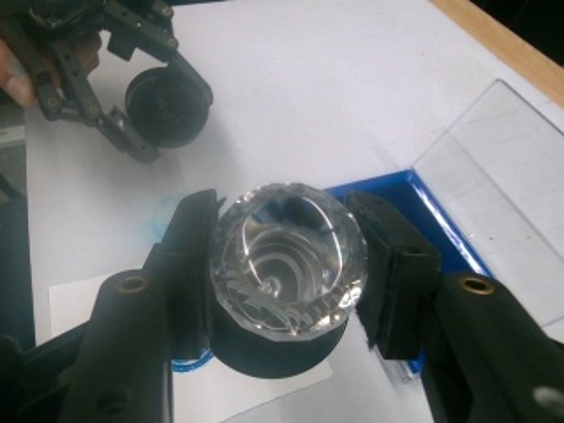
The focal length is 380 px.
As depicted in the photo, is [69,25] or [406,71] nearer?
[69,25]

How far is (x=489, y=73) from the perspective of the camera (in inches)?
17.04

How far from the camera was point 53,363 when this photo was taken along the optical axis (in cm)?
6.2

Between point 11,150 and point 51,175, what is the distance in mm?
1016

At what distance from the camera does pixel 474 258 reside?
0.27 metres

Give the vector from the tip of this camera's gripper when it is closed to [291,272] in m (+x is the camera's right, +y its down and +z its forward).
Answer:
(0.003, 0.007, -0.026)

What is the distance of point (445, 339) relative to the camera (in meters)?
0.07

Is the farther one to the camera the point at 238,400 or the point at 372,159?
the point at 372,159

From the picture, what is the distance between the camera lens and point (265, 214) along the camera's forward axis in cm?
9.1

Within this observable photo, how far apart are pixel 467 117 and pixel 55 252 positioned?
295mm

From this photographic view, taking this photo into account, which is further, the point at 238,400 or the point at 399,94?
the point at 399,94

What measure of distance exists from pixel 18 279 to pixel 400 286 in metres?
0.29

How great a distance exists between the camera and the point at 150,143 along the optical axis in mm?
237

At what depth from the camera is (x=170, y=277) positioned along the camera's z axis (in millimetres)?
75

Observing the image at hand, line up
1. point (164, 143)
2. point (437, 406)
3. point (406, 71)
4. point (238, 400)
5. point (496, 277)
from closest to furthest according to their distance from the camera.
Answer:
point (437, 406) → point (238, 400) → point (164, 143) → point (496, 277) → point (406, 71)

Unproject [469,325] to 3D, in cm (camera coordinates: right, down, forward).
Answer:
(2.9, 1.8, 6.3)

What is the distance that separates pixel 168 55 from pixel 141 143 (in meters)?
0.07

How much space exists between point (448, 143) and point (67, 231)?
27.9cm

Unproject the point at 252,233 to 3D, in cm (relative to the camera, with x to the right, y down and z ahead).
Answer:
(-0.7, 0.5, 9.0)

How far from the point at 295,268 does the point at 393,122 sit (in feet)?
1.01

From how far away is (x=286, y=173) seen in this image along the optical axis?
0.31 metres

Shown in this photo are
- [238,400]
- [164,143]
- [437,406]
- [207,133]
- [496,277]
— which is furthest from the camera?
[207,133]

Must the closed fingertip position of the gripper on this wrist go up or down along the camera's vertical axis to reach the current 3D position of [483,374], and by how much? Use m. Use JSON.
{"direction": "down", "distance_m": 0.016}

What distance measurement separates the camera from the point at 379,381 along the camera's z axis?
226 mm

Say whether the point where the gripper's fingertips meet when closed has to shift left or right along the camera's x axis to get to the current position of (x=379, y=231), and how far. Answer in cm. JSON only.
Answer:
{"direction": "right", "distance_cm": 2.2}

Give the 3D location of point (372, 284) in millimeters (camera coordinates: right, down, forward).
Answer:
(20, 16, 87)

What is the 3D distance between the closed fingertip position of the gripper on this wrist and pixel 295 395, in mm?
140
